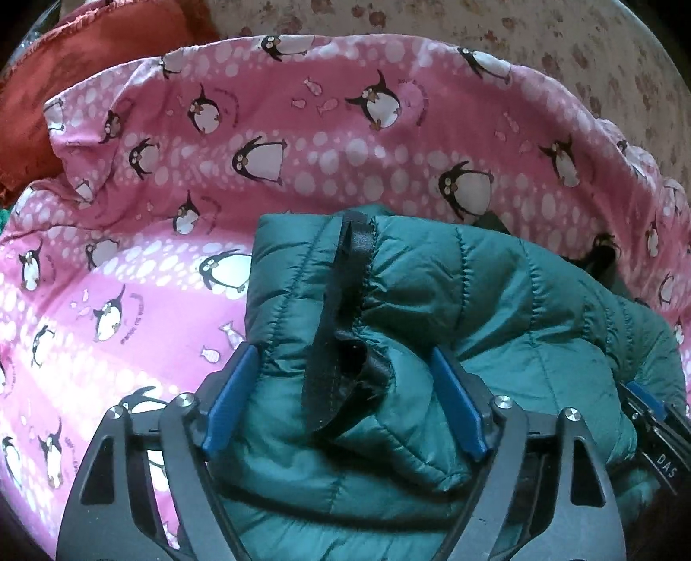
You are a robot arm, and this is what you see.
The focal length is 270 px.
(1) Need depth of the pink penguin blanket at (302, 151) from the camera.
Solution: Depth: 214 mm.
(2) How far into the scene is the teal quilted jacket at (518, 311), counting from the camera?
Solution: Looks like 108 mm.
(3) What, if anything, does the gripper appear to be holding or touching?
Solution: The gripper's fingers appear to be touching the teal quilted fabric, although a firm grasp is not evident.
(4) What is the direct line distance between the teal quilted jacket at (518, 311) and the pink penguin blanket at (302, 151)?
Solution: My estimate is 206 mm.
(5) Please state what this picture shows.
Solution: The picture shows a teal quilted item, apparently a folded garment, lying on pink penguin-patterned fabric with dark, blue-tipped gripper fingers in front of it.
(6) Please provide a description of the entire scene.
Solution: A teal quilted item with a black strip of fabric lies bunched on a pink cloth printed with penguins, fish and pale spots. Dark gripper fingers with blue pads extend into view from the bottom, and part of another dark device is visible at the right edge. Behind the pink cloth are an orange-red fabric item and a beige floral-patterned surface.
